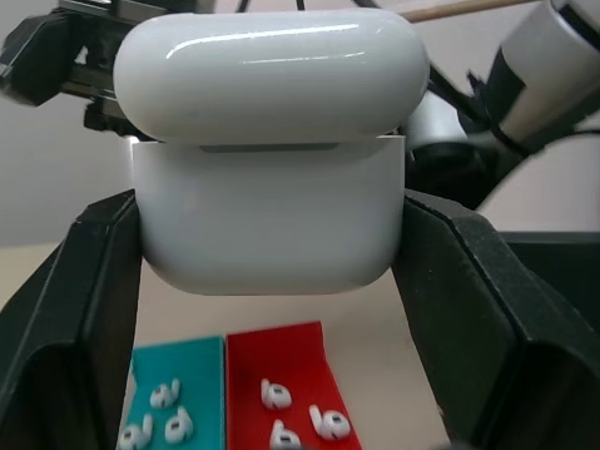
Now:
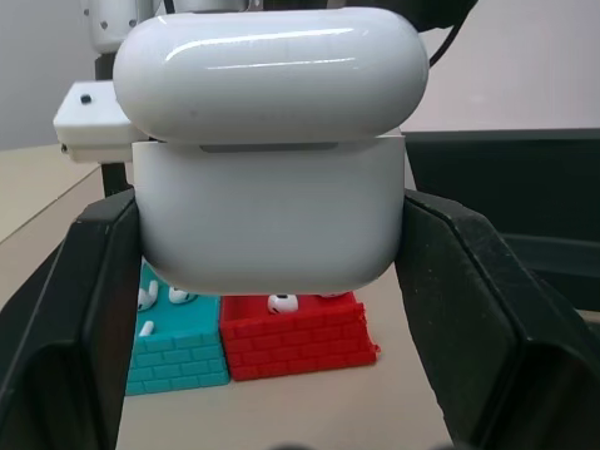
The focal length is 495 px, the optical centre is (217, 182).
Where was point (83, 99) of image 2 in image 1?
hidden
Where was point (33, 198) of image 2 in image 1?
hidden
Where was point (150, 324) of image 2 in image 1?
out of view
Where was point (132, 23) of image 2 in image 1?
hidden
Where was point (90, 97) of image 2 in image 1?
hidden
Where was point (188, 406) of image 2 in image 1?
out of view
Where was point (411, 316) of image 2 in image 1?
on the gripper
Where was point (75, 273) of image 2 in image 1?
on the gripper
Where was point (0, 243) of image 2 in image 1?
out of view
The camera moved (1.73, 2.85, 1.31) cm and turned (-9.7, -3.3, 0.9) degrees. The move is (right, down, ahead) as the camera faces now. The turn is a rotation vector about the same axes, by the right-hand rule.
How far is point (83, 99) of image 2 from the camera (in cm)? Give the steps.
Same point in image 1: hidden, so can't triangulate
Depth by eye ≈ 24.9 cm
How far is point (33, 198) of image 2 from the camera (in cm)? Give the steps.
Same point in image 1: hidden, so can't triangulate
Depth by eye ≈ 56.6 cm
